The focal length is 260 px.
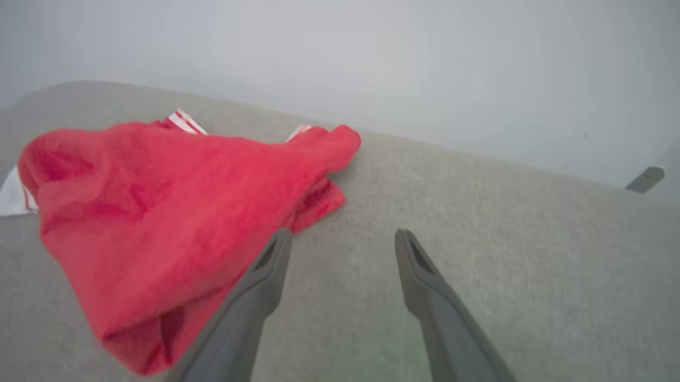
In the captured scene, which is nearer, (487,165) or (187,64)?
(487,165)

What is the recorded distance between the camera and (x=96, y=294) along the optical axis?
12.3cm

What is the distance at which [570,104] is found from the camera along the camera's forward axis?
0.317 m

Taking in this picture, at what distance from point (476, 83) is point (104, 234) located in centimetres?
40.5

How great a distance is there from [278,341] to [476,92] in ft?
1.202

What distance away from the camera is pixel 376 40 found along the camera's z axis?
347 mm

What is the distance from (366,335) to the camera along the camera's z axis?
0.158m

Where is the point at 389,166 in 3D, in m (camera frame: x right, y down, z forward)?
(0.049, -0.024, 0.256)

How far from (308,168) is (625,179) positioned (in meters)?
0.465

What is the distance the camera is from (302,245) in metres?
0.195

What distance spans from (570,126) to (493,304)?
307 millimetres

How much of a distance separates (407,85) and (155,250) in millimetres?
359

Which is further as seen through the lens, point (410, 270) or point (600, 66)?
point (600, 66)

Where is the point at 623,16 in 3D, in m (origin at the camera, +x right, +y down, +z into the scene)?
(0.281, -0.173, 0.240)

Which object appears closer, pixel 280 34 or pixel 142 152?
pixel 142 152

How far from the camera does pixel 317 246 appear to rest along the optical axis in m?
0.195

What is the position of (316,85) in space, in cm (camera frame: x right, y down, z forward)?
(-3.5, -17.3, 43.2)

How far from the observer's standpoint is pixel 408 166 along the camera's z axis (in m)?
0.257

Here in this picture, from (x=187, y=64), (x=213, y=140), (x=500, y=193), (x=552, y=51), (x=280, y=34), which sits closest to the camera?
(x=213, y=140)

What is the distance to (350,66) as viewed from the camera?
387mm

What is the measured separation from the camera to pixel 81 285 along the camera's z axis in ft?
0.420

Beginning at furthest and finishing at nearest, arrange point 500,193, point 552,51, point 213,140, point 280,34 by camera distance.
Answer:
point 280,34 → point 552,51 → point 500,193 → point 213,140
